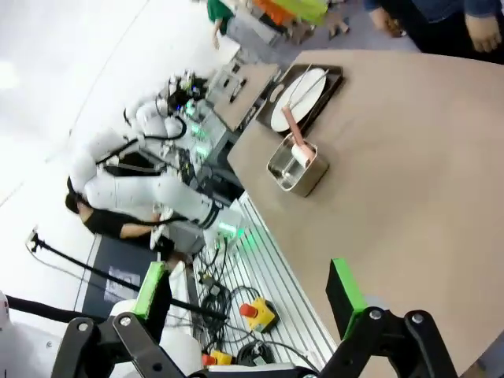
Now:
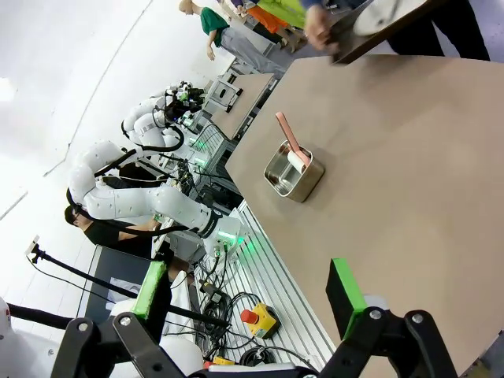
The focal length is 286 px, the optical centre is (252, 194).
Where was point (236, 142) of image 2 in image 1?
[239, 134]
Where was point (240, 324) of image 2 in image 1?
[238, 318]
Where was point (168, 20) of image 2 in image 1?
[173, 9]
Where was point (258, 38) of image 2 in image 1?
[264, 29]
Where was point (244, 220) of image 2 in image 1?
[245, 212]
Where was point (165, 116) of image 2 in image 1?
[168, 104]
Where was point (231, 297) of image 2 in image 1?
[230, 290]
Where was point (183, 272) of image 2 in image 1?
[181, 263]
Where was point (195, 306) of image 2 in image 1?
[193, 298]
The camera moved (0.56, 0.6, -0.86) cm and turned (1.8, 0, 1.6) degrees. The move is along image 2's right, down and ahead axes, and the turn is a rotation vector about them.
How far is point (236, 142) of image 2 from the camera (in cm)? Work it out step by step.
Same point in image 1: (239, 134)
Lens distortion: small
Without the rotation = (239, 134) rotated by (-1.8, 0, -1.6) degrees = (238, 144)
Disparity in x = 238 - 236 = 2 px, too small to triangulate
Depth ≈ 223.5 cm
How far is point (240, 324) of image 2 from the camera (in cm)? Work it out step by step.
Same point in image 1: (238, 318)
Lens distortion: too large to triangulate
Depth ≈ 90.4 cm
